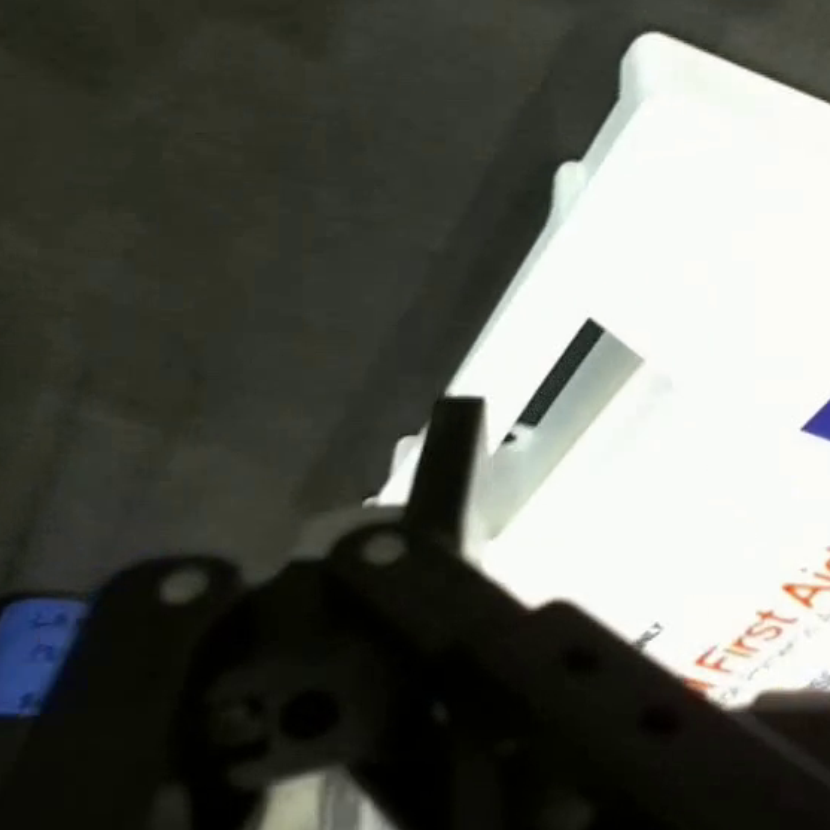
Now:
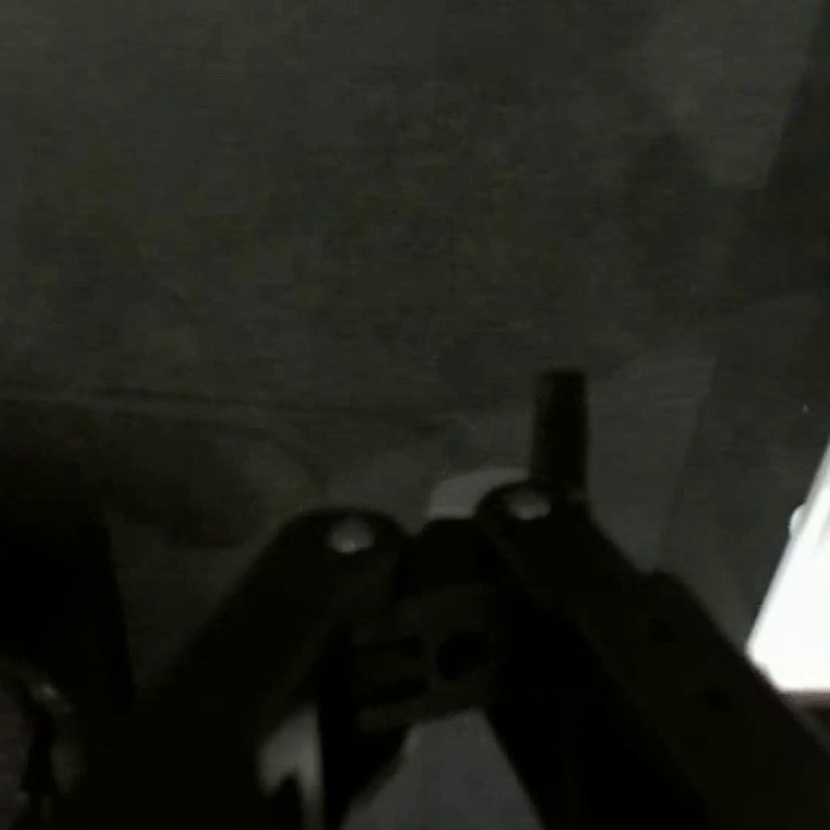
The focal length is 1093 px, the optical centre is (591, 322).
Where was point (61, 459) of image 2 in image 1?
out of view
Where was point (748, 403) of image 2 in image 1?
[389, 374]
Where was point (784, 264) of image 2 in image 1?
[428, 305]
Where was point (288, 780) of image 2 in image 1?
on the gripper
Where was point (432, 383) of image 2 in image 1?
[189, 312]
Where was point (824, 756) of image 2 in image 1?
on the gripper
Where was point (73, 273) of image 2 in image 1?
out of view
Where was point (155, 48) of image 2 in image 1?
[71, 87]
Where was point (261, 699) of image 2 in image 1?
on the gripper
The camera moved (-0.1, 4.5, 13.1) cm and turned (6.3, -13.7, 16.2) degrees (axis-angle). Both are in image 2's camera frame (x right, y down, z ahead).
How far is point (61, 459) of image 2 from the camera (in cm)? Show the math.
In image 1: out of view, so can't triangulate
Depth ≈ 22.4 cm
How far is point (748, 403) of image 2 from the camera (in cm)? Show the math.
In image 1: (389, 374)
Lens distortion: small
Without the rotation = (389, 374) rotated by (-6.3, 13.7, -16.2) degrees = (688, 511)
Parallax in y = 511 − 403 = 108 px
Pixels from centre = 511 − 322 = 189 px
Depth = (focal length × move down − pixels from centre × move ahead) ÷ parallax = (1093 × 4.5 − 189 × 13.1) ÷ 108 = (4918.5 − 2475.9) ÷ 108 = 2442.6 ÷ 108 = 22.6 cm
